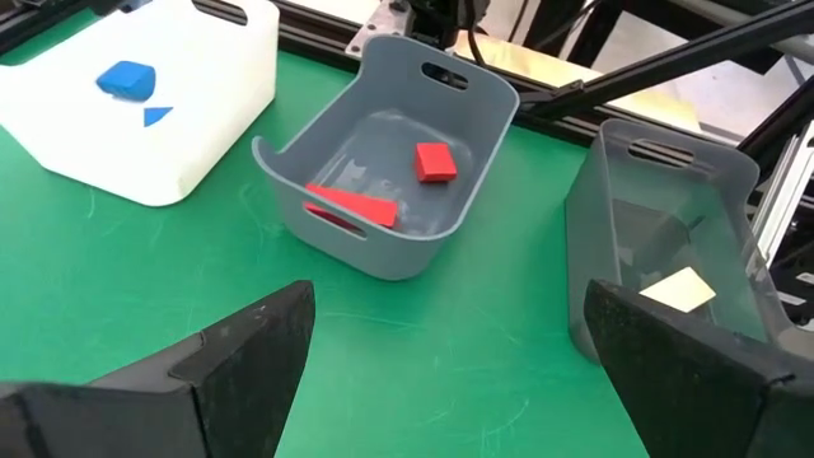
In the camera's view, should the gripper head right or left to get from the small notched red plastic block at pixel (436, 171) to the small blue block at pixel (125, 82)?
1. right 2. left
2
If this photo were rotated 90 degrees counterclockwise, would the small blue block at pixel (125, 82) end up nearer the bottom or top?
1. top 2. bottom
2
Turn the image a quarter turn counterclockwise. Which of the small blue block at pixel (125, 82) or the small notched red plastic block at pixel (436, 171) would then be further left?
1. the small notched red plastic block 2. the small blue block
2
